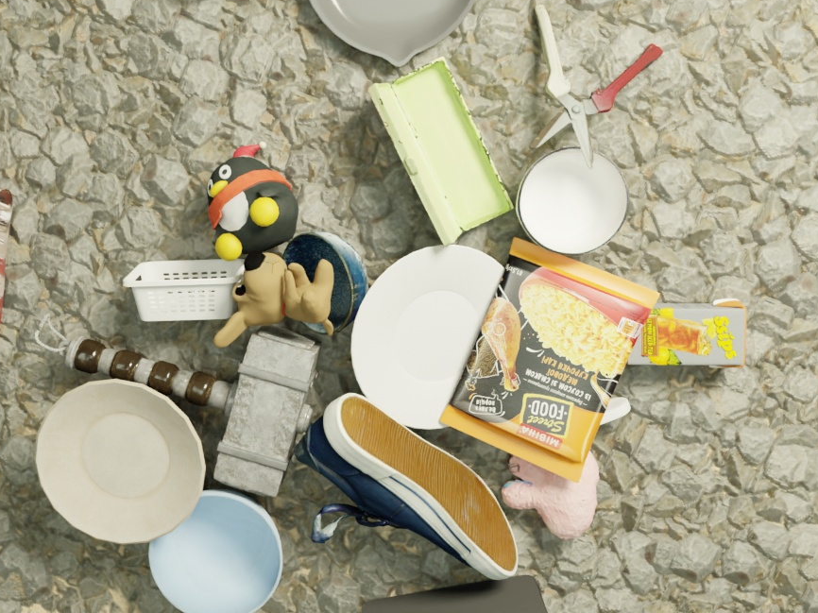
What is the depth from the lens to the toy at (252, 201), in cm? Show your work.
Edge pixels: (251, 144), (251, 253)
Physical span across the view: about 12.0 cm
Span in the image = 253 - 144 = 109 px
Focal length: about 870 px
Distance from the camera = focal length * physical span / span in the image = 870 * 12.0 / 109 = 95.8 cm
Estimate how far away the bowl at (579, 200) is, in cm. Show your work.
Edge pixels: (515, 201), (628, 200)
Physical span across the view: about 12.1 cm
Span in the image = sqrt((628 - 515)^2 + (201 - 200)^2) = 113 px
Distance from the camera = focal length * physical span / span in the image = 870 * 12.1 / 113 = 93.2 cm
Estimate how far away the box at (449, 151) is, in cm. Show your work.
Edge pixels: (406, 74), (478, 226)
Physical span across the view: about 18.3 cm
Span in the image = sqrt((478 - 406)^2 + (226 - 74)^2) = 168 px
Distance from the camera = focal length * physical span / span in the image = 870 * 18.3 / 168 = 94.8 cm
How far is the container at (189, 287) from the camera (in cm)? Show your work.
Edge pixels: (122, 283), (239, 279)
Physical span across the view: about 13.1 cm
Span in the image = sqrt((239 - 122)^2 + (283 - 279)^2) = 117 px
Distance from the camera = focal length * physical span / span in the image = 870 * 13.1 / 117 = 97.4 cm
